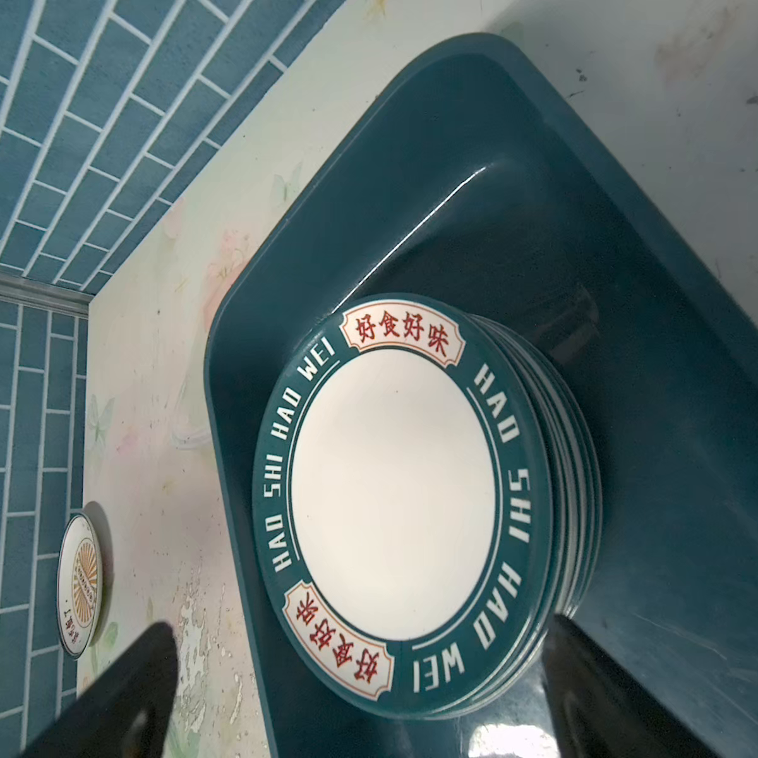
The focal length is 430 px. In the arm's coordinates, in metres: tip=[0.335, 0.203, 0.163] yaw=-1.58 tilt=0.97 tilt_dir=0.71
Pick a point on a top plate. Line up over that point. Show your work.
Top plate: at (392, 510)
Spot straight below the gripper: (515, 578)
Error right in the picture ≈ -0.065 m
Error up in the picture ≈ 0.020 m
Picture right, in the arm's axes = (cos(yaw), sin(yaw)) = (cos(-1.58), sin(-1.58)) = (-0.009, -1.000)
Picture up, in the arm's axes = (-sin(yaw), cos(yaw)) = (1.000, -0.009)
Move = error right · picture right + error up · picture up = -0.065 · (-0.009, -1.000) + 0.020 · (1.000, -0.009) = (0.021, 0.065) m
Goal = tip + move = (0.335, 0.203) + (0.021, 0.065) = (0.356, 0.268) m
Length of the move = √(0.021² + 0.065²) = 0.068 m
Already lined up (within 0.02 m)? 0.068 ≥ 0.02, so no
